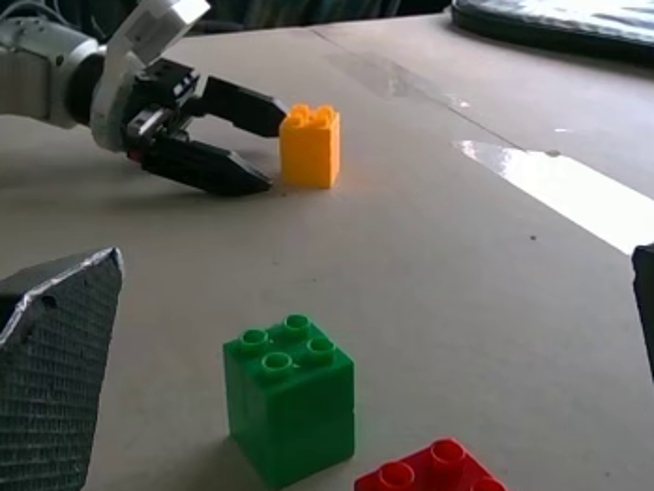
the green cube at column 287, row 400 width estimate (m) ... 0.041
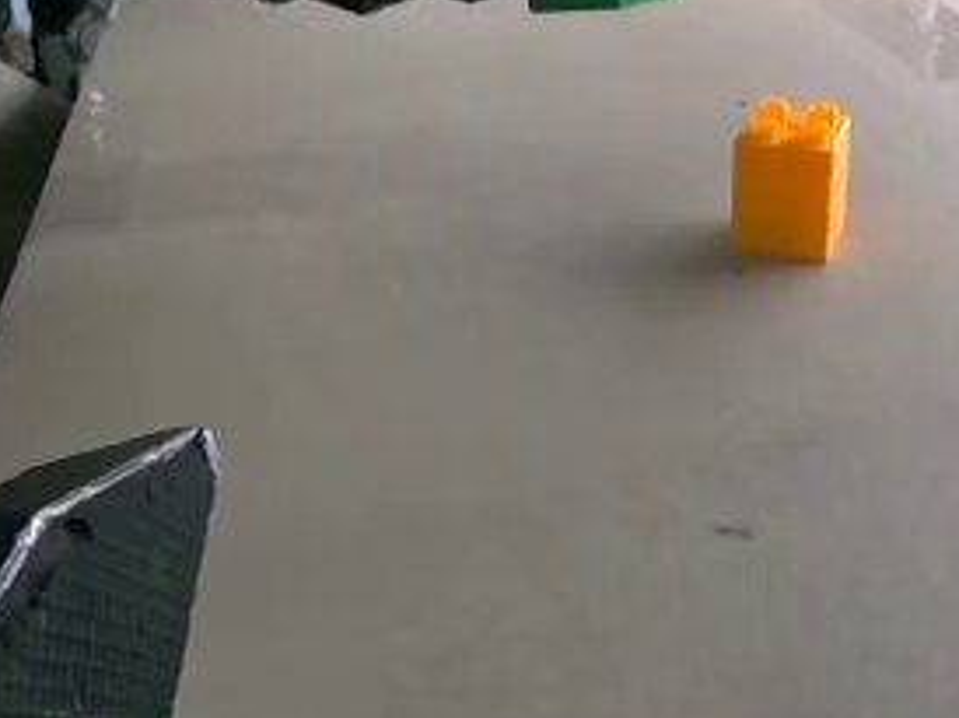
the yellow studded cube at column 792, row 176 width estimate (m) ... 0.034
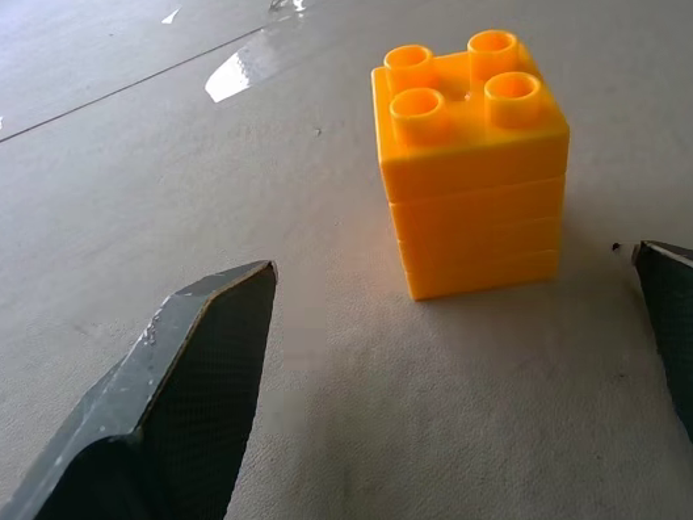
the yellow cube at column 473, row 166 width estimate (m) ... 0.032
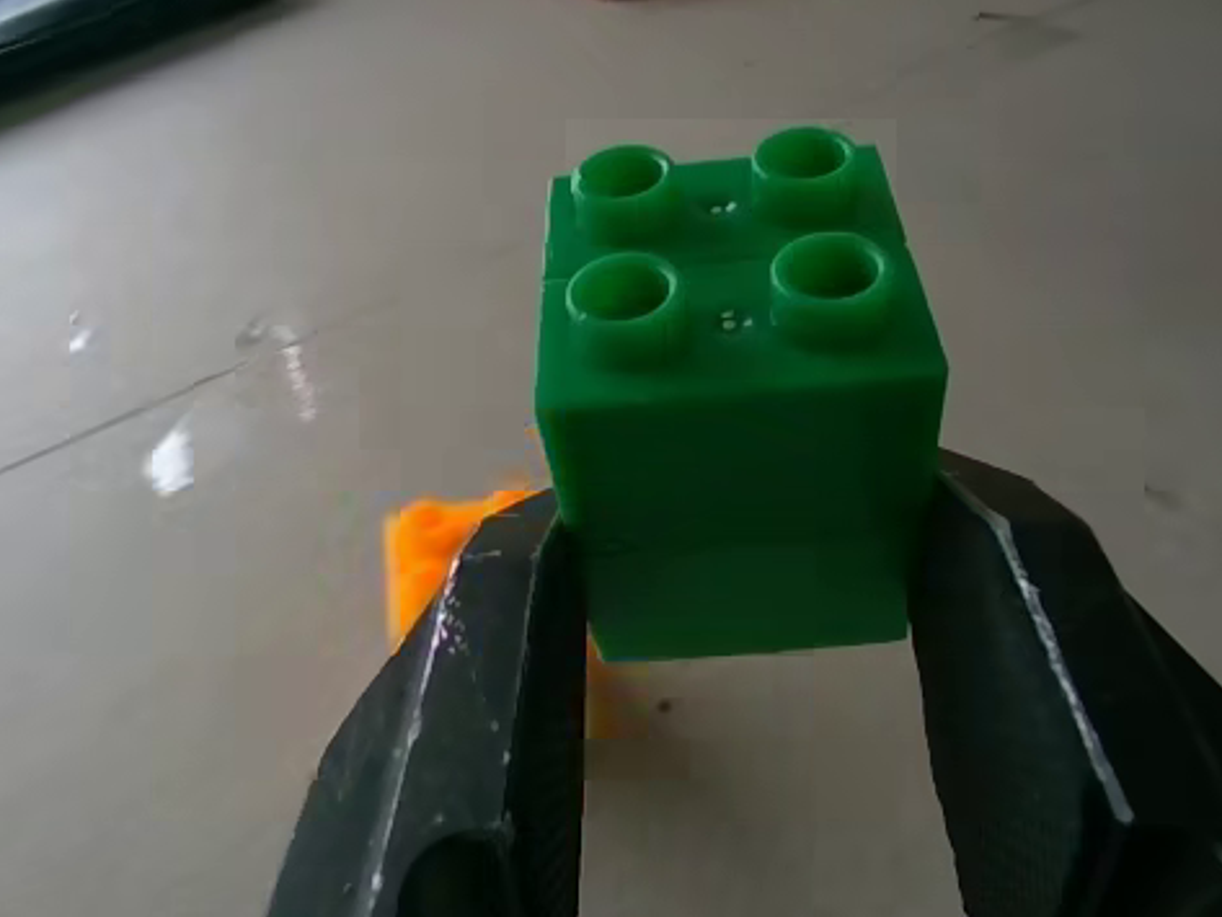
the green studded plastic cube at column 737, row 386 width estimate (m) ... 0.033
